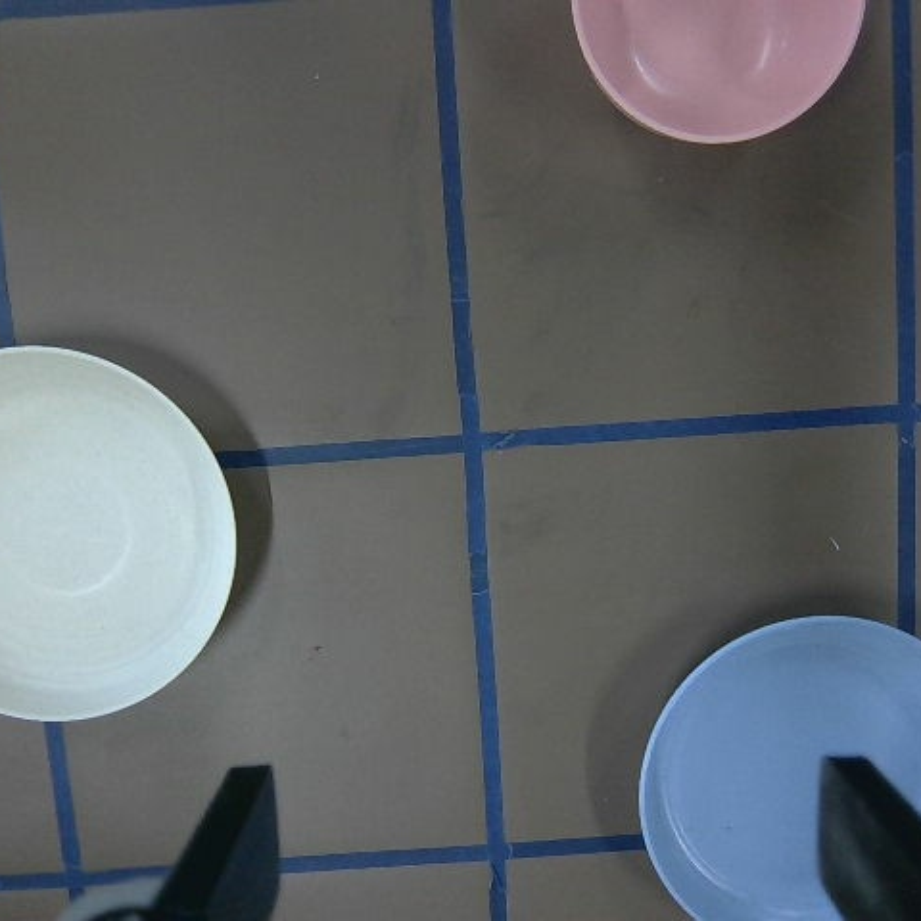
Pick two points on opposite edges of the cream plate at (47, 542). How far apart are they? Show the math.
True size: about 20.2 cm
Edges: (47, 348), (47, 718)
Size in the image = 718 - 348 = 370 px
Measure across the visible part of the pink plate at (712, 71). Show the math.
True size: about 11.6 cm
Edges: (591, 70), (841, 70)
Size in the image = 841 - 591 = 250 px
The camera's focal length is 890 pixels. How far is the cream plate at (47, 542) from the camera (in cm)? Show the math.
Depth = focal length * true size / size in the image = 890 * 20.2 / 370 = 48.6 cm
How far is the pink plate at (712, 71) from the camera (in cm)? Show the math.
Depth = focal length * true size / size in the image = 890 * 11.6 / 250 = 41.3 cm
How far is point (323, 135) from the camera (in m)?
0.466
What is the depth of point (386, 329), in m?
0.479
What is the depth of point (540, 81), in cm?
46.4
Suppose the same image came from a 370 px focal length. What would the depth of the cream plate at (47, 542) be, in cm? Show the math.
Depth = focal length * true size / size in the image = 370 * 20.2 / 370 = 20.2 cm
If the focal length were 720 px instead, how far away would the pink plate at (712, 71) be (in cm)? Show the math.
Depth = focal length * true size / size in the image = 720 * 11.6 / 250 = 33.4 cm
